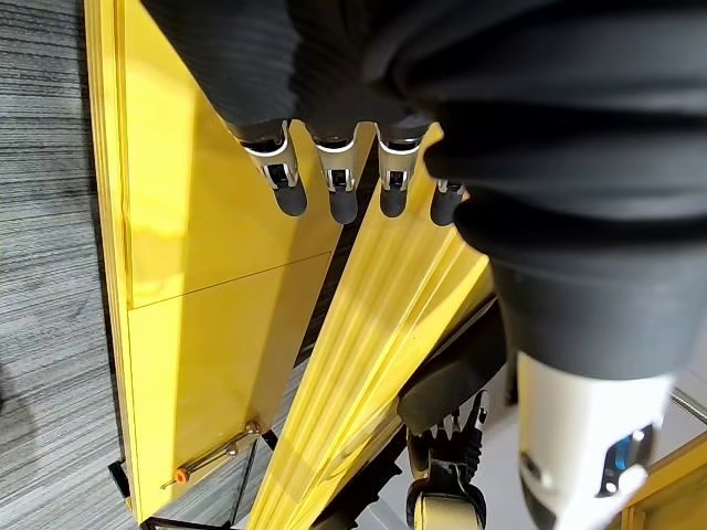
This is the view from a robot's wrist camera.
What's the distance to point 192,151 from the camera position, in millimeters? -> Approximately 396 mm.
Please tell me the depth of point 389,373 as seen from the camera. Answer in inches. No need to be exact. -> Around 10 in.
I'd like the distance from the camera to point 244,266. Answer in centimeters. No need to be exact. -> It's 57 cm away.
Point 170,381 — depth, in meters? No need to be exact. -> Depth: 0.63 m.
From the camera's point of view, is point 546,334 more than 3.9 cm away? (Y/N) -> Y
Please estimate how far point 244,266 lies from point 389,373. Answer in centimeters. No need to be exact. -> I'd say 39 cm.
